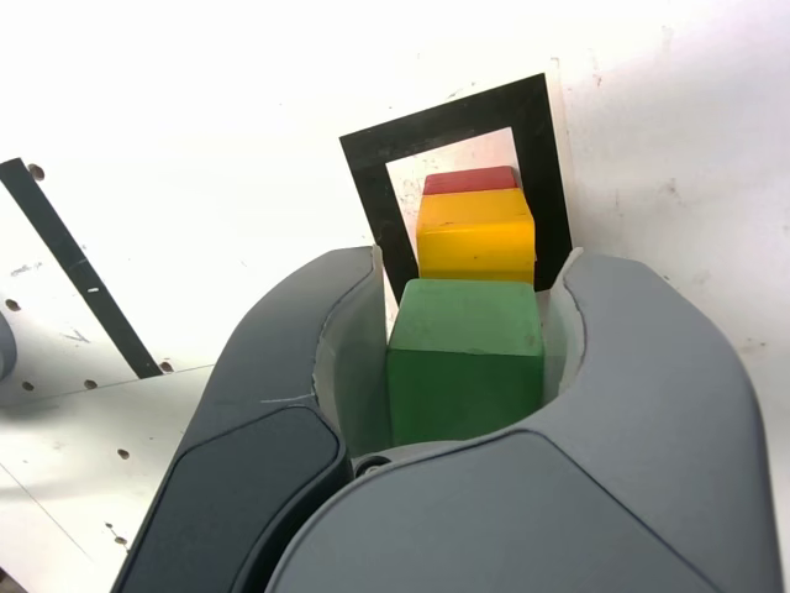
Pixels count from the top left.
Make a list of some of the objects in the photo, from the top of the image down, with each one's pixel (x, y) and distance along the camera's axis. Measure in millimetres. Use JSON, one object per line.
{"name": "red block", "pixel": [496, 178], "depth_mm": 217}
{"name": "yellow block", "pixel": [489, 235], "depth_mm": 163}

